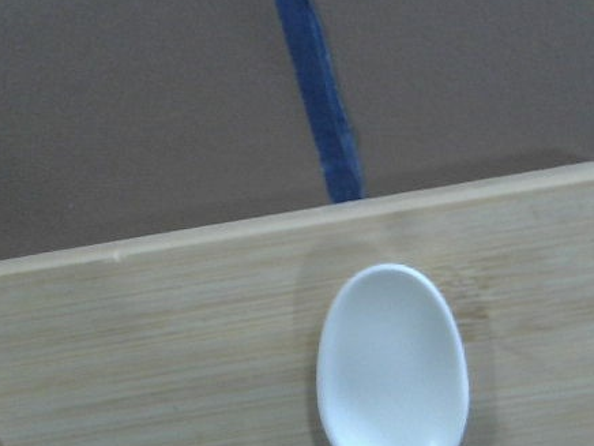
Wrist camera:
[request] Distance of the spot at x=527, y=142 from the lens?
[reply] approx. 15.3 centimeters
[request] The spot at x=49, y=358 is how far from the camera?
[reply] approx. 15.4 centimeters
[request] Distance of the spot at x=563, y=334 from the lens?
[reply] approx. 14.3 centimeters
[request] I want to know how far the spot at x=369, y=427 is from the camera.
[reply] approx. 14.2 centimeters
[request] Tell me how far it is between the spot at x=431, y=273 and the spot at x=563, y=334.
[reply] approx. 3.4 centimeters
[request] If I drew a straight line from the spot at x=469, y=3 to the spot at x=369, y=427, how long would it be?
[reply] approx. 10.2 centimeters
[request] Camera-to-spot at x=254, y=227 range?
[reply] approx. 14.8 centimeters
